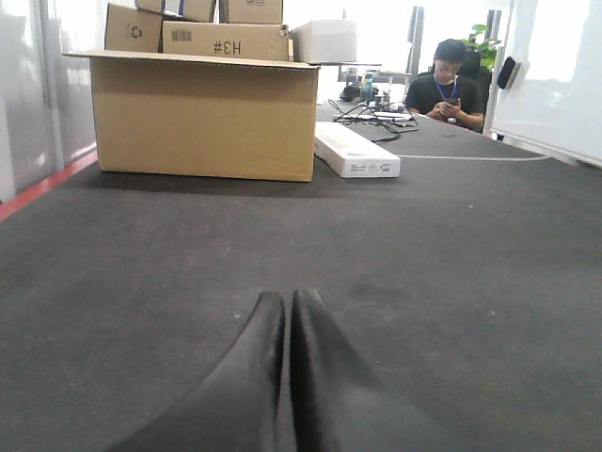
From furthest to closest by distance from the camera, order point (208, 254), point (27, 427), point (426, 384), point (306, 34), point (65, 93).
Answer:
point (65, 93) > point (306, 34) > point (208, 254) > point (426, 384) > point (27, 427)

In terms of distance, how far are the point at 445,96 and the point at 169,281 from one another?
3.12m

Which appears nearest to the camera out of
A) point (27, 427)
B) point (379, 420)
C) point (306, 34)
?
point (379, 420)

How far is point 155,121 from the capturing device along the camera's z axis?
0.95 metres

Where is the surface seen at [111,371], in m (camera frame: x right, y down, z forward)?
(-0.150, 0.138, 0.387)

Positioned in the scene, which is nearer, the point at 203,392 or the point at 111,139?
the point at 203,392

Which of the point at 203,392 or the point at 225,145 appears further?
the point at 225,145

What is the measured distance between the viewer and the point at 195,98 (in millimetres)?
937

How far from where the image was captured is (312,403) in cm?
7.7

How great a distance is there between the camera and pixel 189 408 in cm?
6.9

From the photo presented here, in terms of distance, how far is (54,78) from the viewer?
1020 millimetres

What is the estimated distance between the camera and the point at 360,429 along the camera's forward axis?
6.3cm

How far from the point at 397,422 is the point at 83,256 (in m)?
0.60

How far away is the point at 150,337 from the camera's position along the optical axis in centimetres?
43.4

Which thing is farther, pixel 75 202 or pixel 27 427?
pixel 75 202

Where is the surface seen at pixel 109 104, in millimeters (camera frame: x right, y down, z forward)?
(-369, -202, 942)

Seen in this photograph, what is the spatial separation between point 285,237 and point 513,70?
1.36 meters

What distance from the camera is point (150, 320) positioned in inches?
18.15

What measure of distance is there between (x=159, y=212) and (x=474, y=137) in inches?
52.82

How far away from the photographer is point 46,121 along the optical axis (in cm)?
99.8

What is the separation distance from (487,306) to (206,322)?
1.016 ft

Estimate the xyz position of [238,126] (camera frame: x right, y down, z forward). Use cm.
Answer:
(-11.1, -16.2, 95.9)

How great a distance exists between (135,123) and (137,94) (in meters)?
0.06
